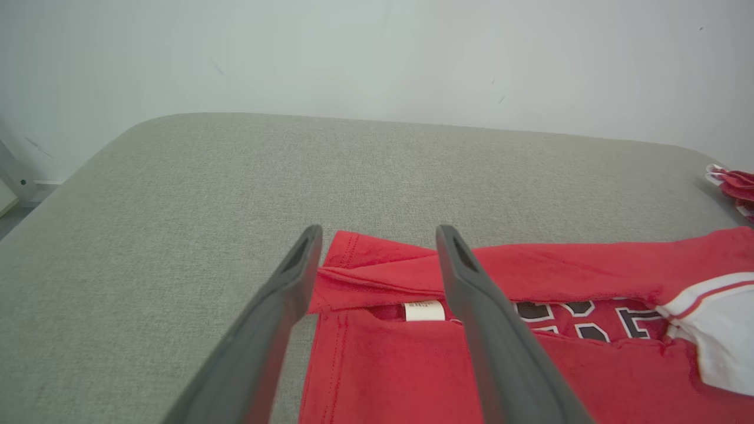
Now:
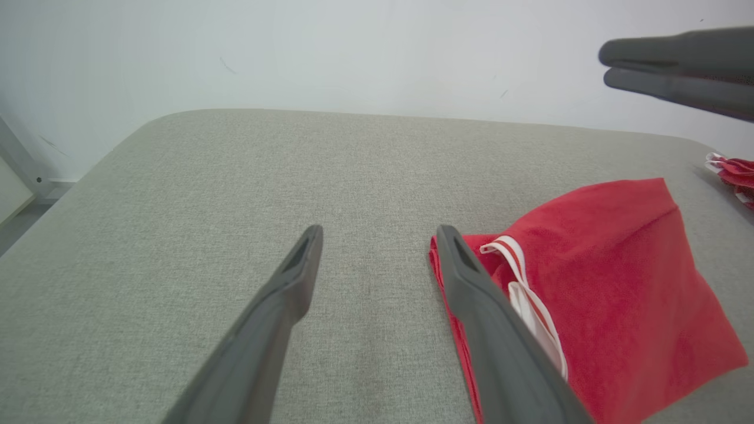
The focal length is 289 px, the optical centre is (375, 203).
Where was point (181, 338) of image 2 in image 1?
[153, 367]
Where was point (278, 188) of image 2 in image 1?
[265, 200]
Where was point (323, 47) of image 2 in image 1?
[317, 50]
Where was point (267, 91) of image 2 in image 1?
[259, 94]
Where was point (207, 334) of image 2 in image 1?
[181, 363]
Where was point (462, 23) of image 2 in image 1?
[460, 27]
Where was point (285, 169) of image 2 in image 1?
[273, 179]
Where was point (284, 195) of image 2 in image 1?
[271, 208]
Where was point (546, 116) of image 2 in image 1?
[544, 123]
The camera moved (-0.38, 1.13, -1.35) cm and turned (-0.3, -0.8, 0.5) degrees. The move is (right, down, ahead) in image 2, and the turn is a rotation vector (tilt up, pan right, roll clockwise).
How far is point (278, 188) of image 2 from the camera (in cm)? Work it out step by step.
Same point in image 1: (265, 200)
Lens distortion: small
Corrected for the turn = (265, 200) rotated by (0.3, 0.8, -0.5) degrees = (270, 199)
Parallax in y = 199 - 188 = 11 px
Pixels from centre = 199 - 203 = -4 px
Depth = (focal length × move down - pixels from centre × move ahead) / parallax = (289 × 1.13 - (-4) × (-1.35)) / 11 = (326.57 - 5.4) / 11 = 321.17 / 11 = 29.2 cm
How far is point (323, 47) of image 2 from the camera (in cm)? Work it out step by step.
Same point in image 1: (317, 50)
Lens distortion: small
Corrected for the turn = (317, 50) rotated by (0.3, 0.8, -0.5) degrees = (320, 49)
Parallax in x = 320 - 323 = -3 px, too small to triangulate
Estimated depth ≈ 53.6 cm
